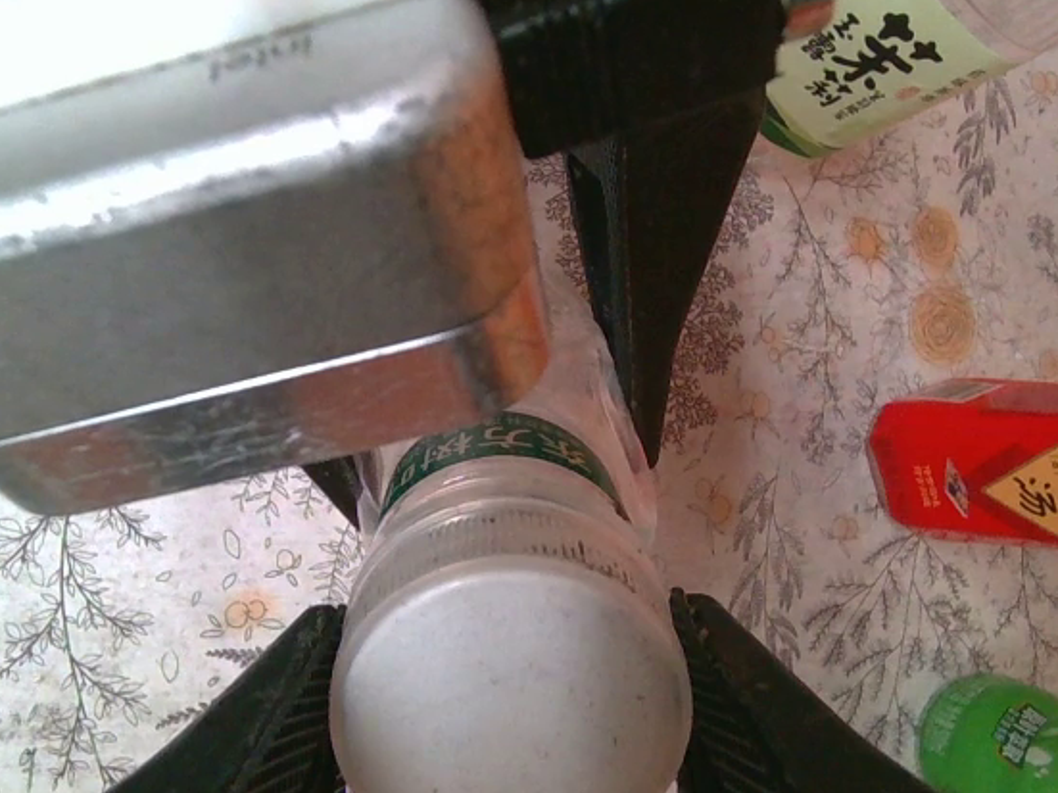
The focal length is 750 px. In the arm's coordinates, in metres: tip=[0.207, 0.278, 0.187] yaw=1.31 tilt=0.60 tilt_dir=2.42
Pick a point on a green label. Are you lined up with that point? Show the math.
Green label: at (513, 434)
Spot straight below the gripper: (504, 635)
Gap right in the picture ≈ 0.003 m
Gap up in the picture ≈ 0.026 m
Picture right, in the arm's axes = (cos(yaw), sin(yaw)) = (cos(1.31), sin(1.31)) = (0.258, 0.966)
Picture up, in the arm's axes = (-sin(yaw), cos(yaw)) = (-0.966, 0.258)
Move = gap right × picture right + gap up × picture up = 0.003 × (0.258, 0.966) + 0.026 × (-0.966, 0.258) = (-0.024, 0.010) m
New position = tip + move = (0.207, 0.278) + (-0.024, 0.010) = (0.183, 0.288) m
Distance to move = √((-0.024)² + 0.010²) = 0.026 m
Lined up (within 0.02 m)? 0.026 ≥ 0.02, so no
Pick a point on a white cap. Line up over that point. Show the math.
White cap: at (513, 686)
Spot straight below the gripper: (504, 635)
Gap right in the picture ≈ -0.006 m
Gap up in the picture ≈ 0.000 m
Picture right, in the arm's axes = (cos(yaw), sin(yaw)) = (cos(1.31), sin(1.31)) = (0.258, 0.966)
Picture up, in the arm's axes = (-sin(yaw), cos(yaw)) = (-0.966, 0.258)
Move = gap right × picture right + gap up × picture up = -0.006 × (0.258, 0.966) + 0.000 × (-0.966, 0.258) = (-0.002, -0.006) m
New position = tip + move = (0.207, 0.278) + (-0.002, -0.006) = (0.205, 0.272) m
Distance to move = √((-0.002)² + (-0.006)²) = 0.006 m
Already lined up (within 0.02 m)? 0.006 < 0.02, so yes
